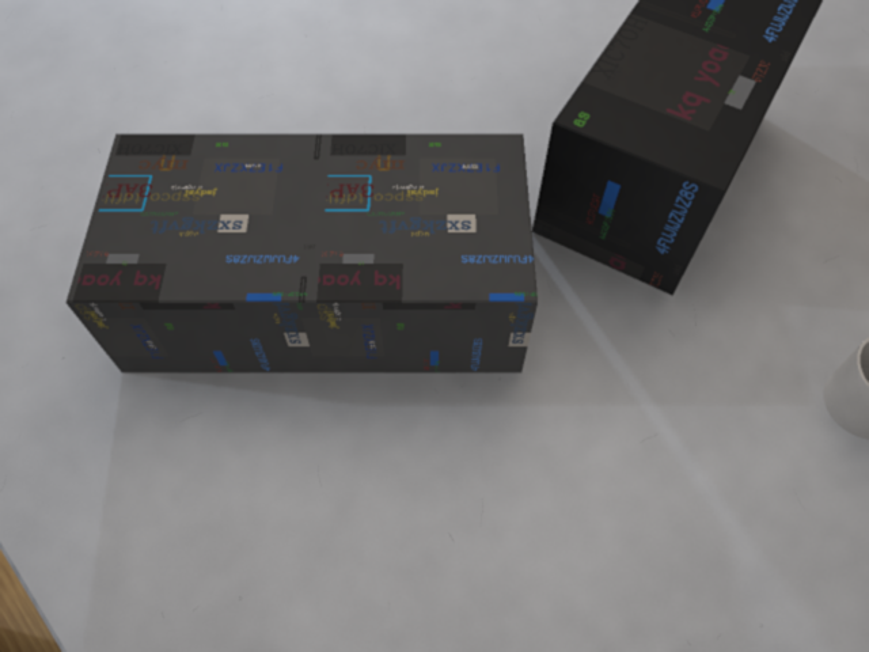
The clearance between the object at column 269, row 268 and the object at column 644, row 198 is 1.1 cm.
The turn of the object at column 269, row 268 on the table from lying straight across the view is 0 degrees.
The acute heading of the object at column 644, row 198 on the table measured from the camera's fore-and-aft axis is 30 degrees.
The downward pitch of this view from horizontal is 60 degrees.
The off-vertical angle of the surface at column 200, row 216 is 90 degrees.
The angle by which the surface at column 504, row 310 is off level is 90 degrees.
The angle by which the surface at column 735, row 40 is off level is 0 degrees.
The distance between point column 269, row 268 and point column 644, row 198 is 17.9 cm.
